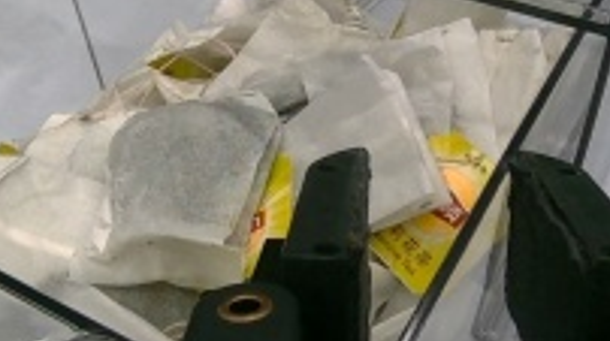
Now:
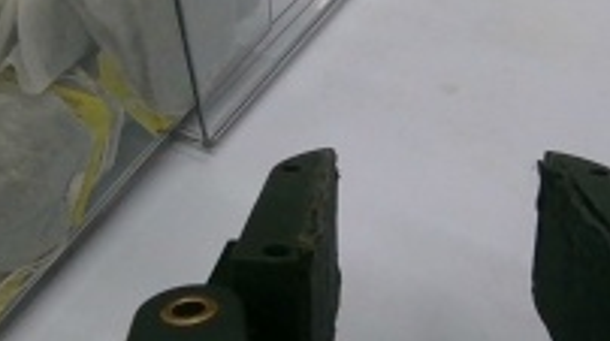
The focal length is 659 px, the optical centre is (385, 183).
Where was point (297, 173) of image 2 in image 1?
on the gripper
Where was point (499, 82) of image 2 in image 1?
out of view
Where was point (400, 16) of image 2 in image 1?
out of view
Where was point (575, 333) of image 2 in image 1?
on the gripper
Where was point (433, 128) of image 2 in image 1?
out of view
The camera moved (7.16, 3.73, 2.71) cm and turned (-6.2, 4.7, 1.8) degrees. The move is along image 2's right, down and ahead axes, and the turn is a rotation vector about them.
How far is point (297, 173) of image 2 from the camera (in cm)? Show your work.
Match in image 1: it moves with the camera, so can't triangulate
Depth ≈ 9.6 cm
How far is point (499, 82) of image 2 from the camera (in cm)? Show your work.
Match in image 1: out of view, so can't triangulate
Depth ≈ 20.0 cm
